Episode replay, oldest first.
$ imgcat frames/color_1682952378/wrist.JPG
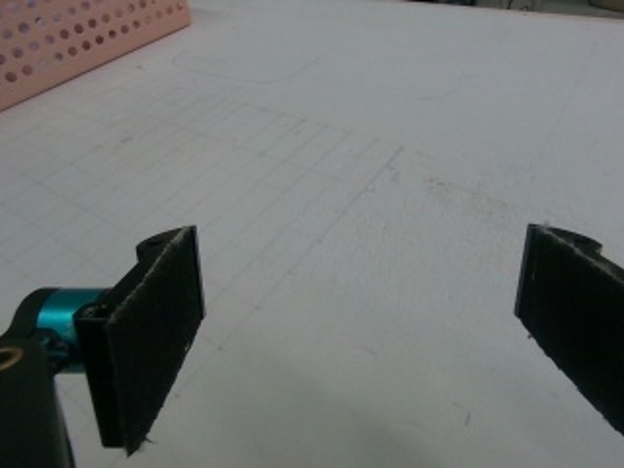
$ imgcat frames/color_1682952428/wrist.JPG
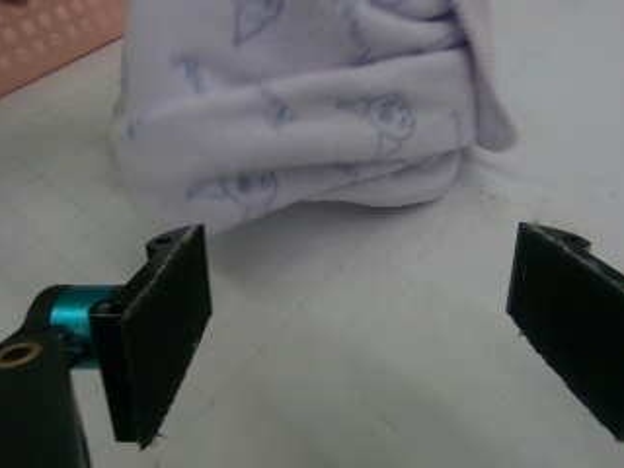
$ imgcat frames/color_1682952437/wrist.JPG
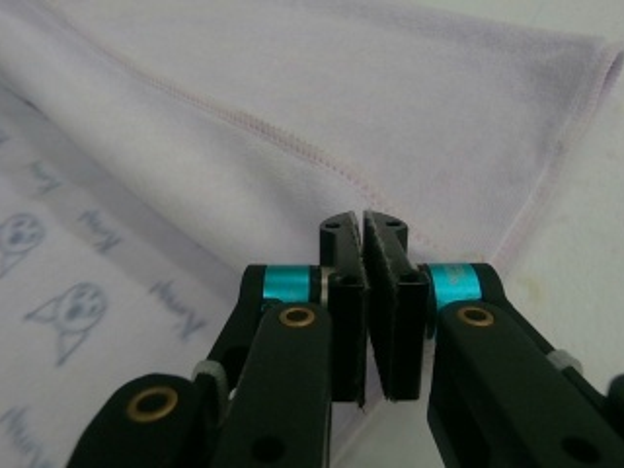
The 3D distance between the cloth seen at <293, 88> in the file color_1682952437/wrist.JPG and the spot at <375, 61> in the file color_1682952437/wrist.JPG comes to 2 inches.
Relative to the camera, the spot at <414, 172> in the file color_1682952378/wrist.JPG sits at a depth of 10 inches.
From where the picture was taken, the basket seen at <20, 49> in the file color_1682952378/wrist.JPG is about 14 inches away.
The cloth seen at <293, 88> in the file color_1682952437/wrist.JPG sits 8 inches from the camera.
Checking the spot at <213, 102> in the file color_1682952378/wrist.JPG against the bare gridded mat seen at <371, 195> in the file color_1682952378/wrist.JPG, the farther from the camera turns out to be the spot at <213, 102> in the file color_1682952378/wrist.JPG.
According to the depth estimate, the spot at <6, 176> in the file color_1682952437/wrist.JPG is 8 inches from the camera.
